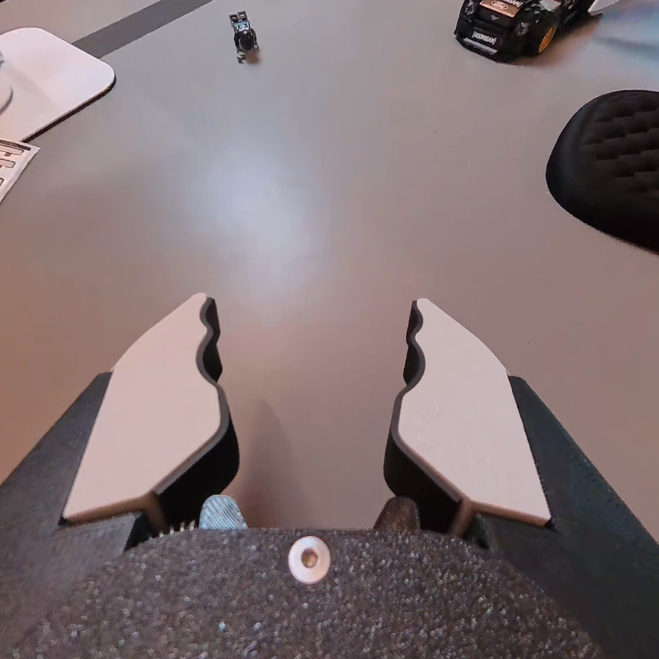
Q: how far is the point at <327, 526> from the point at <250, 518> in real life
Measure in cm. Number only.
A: 3.5
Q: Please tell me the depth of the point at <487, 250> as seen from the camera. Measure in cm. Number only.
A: 21.5
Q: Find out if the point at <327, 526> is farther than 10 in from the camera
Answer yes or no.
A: no
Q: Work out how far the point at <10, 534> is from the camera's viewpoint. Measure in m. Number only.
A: 0.053
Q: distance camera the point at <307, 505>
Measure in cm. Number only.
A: 15.8
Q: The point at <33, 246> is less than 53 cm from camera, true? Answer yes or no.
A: yes
